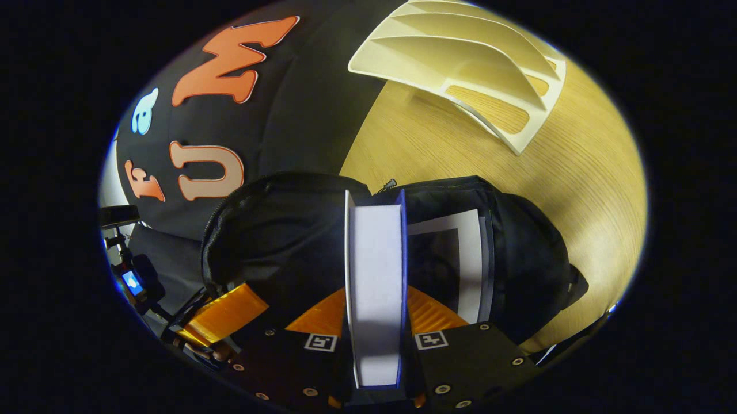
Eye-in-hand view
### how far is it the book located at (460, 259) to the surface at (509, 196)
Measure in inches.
I'd say 3.9 inches.

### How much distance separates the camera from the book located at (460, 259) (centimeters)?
Estimated at 18.8 centimeters.

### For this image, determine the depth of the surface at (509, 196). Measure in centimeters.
I'd say 15.6 centimeters.

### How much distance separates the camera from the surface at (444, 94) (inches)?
I'd say 4.0 inches.

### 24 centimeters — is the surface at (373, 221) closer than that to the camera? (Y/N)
Y

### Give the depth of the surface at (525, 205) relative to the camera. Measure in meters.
Roughly 0.140 meters.

